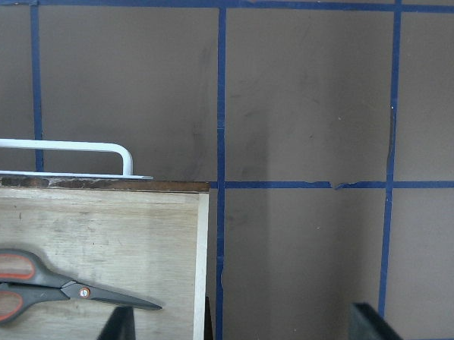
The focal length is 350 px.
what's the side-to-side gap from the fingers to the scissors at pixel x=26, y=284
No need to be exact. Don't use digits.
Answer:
twenty-one centimetres left
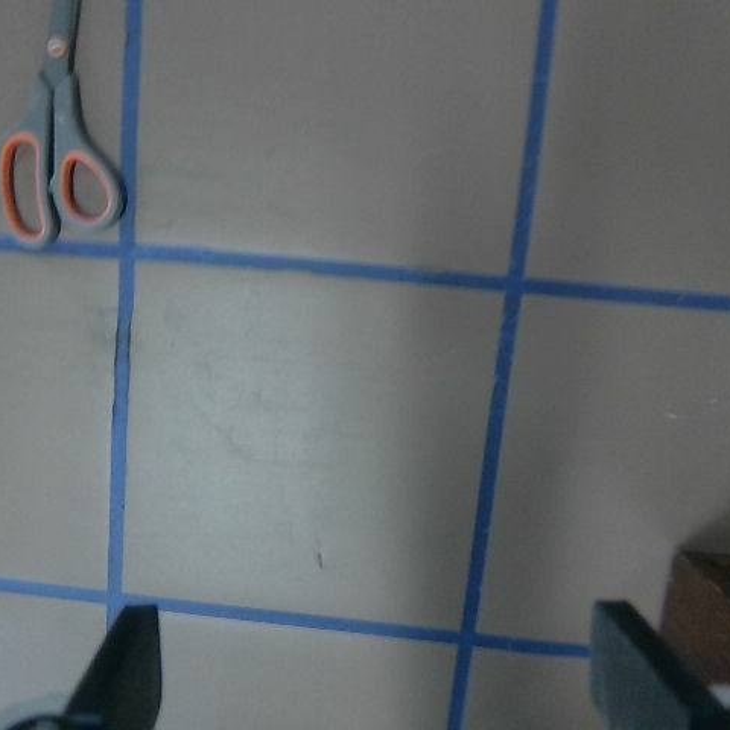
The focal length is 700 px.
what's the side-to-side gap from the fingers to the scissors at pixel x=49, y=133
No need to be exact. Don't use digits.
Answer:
eighteen centimetres left
